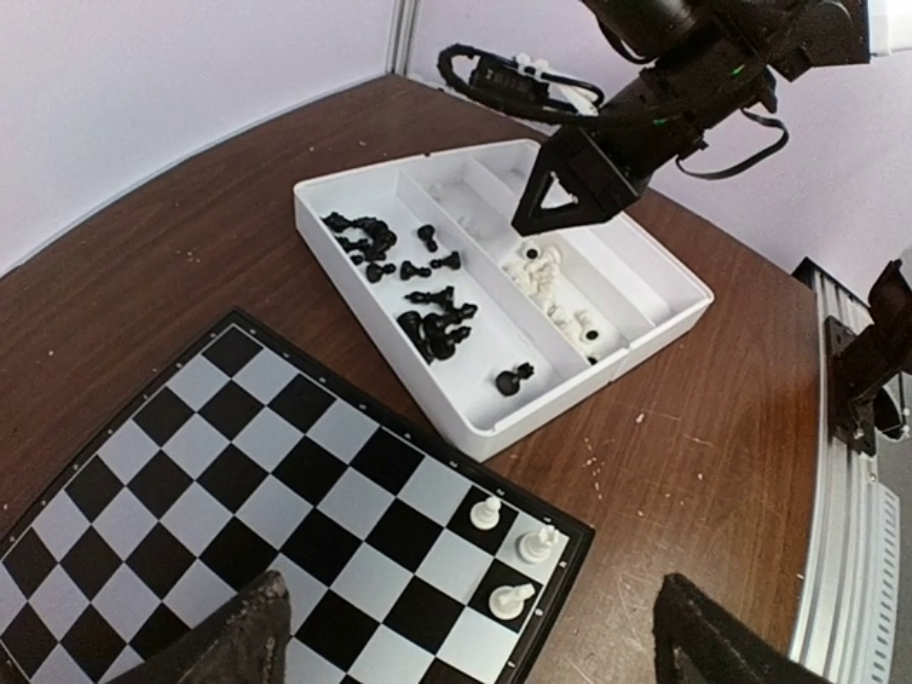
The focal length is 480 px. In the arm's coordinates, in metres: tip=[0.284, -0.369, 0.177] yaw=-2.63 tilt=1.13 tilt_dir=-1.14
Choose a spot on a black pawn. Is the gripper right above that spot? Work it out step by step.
Black pawn: pixel (508, 381)
Going straight down, the gripper lands at: (419, 653)
Gap right in the image ≈ 0.049 m
Gap up in the image ≈ 0.172 m
Image right, in the arm's axes = (cos(yaw), sin(yaw)) = (cos(-2.63), sin(-2.63)) = (-0.872, -0.490)
Image up, in the arm's axes = (-sin(yaw), cos(yaw)) = (0.490, -0.872)
Move = gap right × image right + gap up × image up = 0.049 × (-0.872, -0.490) + 0.172 × (0.490, -0.872) = (0.042, -0.174) m
Target = tip + move = (0.284, -0.369) + (0.042, -0.174) = (0.326, -0.543) m
Length of the move = √(0.042² + (-0.174)²) = 0.179 m
Lined up (within 0.02 m)? 0.179 ≥ 0.02, so no
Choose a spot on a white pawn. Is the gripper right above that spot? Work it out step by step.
White pawn: pixel (508, 599)
Going straight down, the gripper lands at: (419, 653)
Gap right in the image ≈ 0.041 m
Gap up in the image ≈ 0.028 m
Image right, in the arm's axes = (cos(yaw), sin(yaw)) = (cos(-2.63), sin(-2.63)) = (-0.872, -0.490)
Image up, in the arm's axes = (-sin(yaw), cos(yaw)) = (0.490, -0.872)
Move = gap right × image right + gap up × image up = 0.041 × (-0.872, -0.490) + 0.028 × (0.490, -0.872) = (-0.022, -0.045) m
Target = tip + move = (0.284, -0.369) + (-0.022, -0.045) = (0.262, -0.414) m
Length of the move = √((-0.022)² + (-0.045)²) = 0.050 m
Lined up (within 0.02 m)? 0.050 ≥ 0.02, so no
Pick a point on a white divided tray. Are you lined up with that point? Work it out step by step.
White divided tray: pixel (600, 281)
Going straight down, the gripper lands at: (419, 653)
Gap right in the image ≈ 0.131 m
Gap up in the image ≈ 0.281 m
Image right, in the arm's axes = (cos(yaw), sin(yaw)) = (cos(-2.63), sin(-2.63)) = (-0.872, -0.490)
Image up, in the arm's axes = (-sin(yaw), cos(yaw)) = (0.490, -0.872)
Move = gap right × image right + gap up × image up = 0.131 × (-0.872, -0.490) + 0.281 × (0.490, -0.872) = (0.023, -0.309) m
Target = tip + move = (0.284, -0.369) + (0.023, -0.309) = (0.307, -0.678) m
Length of the move = √(0.023² + (-0.309)²) = 0.310 m
Lined up (within 0.02 m)? 0.310 ≥ 0.02, so no
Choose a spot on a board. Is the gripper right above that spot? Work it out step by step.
Board: pixel (248, 463)
Going straight down, the gripper lands at: (419, 653)
Gap right in the image ≈ -0.104 m
Gap up in the image ≈ 0.091 m
Image right, in the arm's axes = (cos(yaw), sin(yaw)) = (cos(-2.63), sin(-2.63)) = (-0.872, -0.490)
Image up, in the arm's axes = (-sin(yaw), cos(yaw)) = (0.490, -0.872)
Move = gap right × image right + gap up × image up = -0.104 × (-0.872, -0.490) + 0.091 × (0.490, -0.872) = (0.135, -0.028) m
Target = tip + move = (0.284, -0.369) + (0.135, -0.028) = (0.419, -0.397) m
Length of the move = √(0.135² + (-0.028)²) = 0.138 m
Lined up (within 0.02 m)? 0.138 ≥ 0.02, so no
